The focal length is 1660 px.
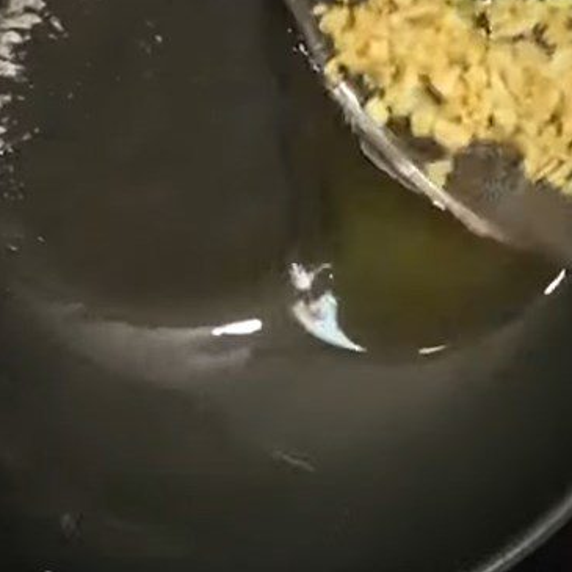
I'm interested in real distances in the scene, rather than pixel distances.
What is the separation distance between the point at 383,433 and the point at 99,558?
0.11 meters

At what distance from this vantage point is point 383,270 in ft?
2.03

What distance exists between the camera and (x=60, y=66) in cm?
59

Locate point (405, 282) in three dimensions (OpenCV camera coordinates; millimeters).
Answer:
(44, -1, 619)

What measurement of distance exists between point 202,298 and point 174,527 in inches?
3.3

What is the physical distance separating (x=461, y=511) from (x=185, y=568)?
10 cm

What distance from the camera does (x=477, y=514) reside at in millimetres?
597

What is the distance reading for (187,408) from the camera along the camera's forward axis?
2.01ft

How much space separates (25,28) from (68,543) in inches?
7.1

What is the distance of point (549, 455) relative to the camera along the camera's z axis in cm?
60

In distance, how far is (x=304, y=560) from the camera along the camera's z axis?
1.96 ft

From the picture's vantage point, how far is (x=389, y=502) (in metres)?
0.61

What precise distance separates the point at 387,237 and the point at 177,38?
107 millimetres

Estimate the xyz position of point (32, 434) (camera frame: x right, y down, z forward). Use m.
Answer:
(-0.09, 0.05, 0.60)

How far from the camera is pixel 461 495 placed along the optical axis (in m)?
0.60

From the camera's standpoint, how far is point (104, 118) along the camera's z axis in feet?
1.95

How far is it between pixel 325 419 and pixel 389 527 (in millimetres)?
46

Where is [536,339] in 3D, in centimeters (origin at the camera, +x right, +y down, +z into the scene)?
(9, 2, 61)
